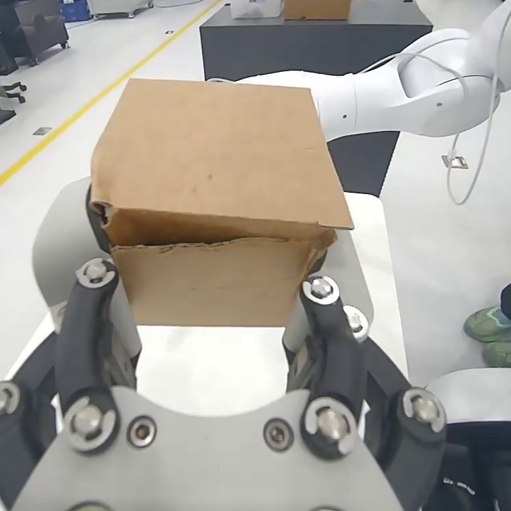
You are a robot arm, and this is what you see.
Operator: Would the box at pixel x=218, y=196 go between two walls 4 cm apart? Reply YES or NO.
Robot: NO
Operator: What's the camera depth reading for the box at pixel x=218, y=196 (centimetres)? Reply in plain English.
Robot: It's roughly 9.7 cm from the lens.
